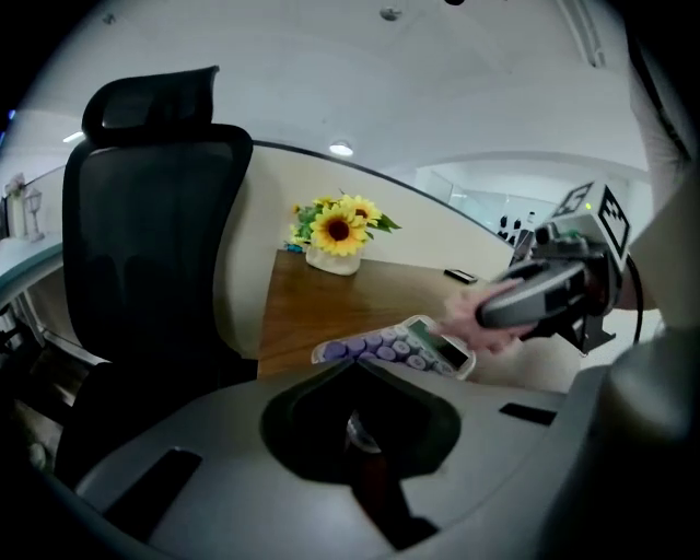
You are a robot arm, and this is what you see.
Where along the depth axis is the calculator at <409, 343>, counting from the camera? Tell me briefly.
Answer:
About 15.6 cm.
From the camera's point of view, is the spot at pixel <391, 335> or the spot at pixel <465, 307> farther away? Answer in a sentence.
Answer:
The spot at pixel <391, 335> is further.
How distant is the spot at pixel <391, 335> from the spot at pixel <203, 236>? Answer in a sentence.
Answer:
That's roughly 36.2 cm.
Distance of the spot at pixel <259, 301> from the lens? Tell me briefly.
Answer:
Close to 45.4 cm.
